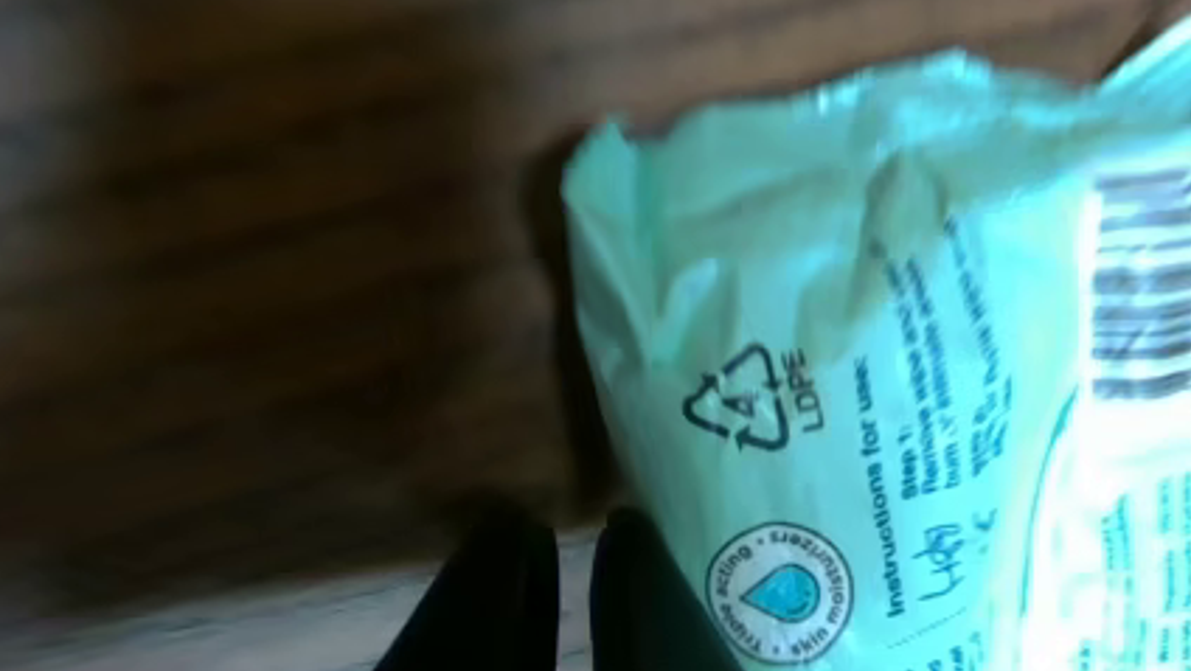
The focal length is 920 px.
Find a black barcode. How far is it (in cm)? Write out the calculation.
Position in the image: (1158, 209)
Endpoints: (1154, 169), (1154, 400)
Apparent size = 400 − 169 = 231 px
True size ≈ 2.5 cm
Depth = focal length × true size / apparent size = 920 × 2.5 / 231 = 10.0 cm
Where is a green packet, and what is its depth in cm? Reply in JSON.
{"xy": [919, 262], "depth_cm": 8.7}
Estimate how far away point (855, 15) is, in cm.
9.8
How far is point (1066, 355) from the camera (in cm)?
9.3
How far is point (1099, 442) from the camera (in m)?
0.098
